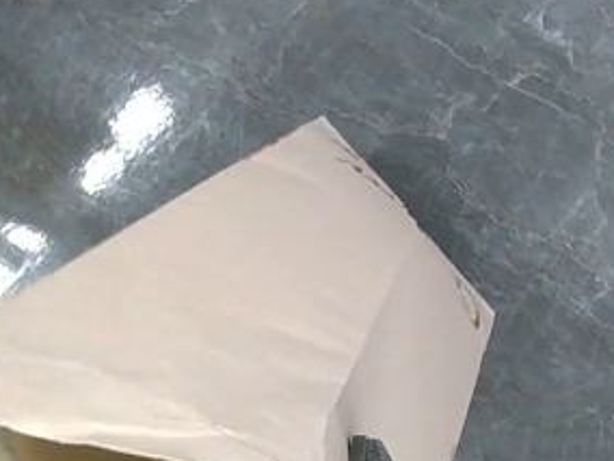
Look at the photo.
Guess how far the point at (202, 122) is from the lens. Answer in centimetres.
That's 43.7 centimetres.

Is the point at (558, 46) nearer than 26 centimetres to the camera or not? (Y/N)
N

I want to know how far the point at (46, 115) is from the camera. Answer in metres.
It's 0.441 metres away.

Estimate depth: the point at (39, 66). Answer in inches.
Depth: 17.4 inches.

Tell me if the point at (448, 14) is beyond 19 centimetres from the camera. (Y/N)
Y

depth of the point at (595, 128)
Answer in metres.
Roughly 0.428 metres from the viewpoint.

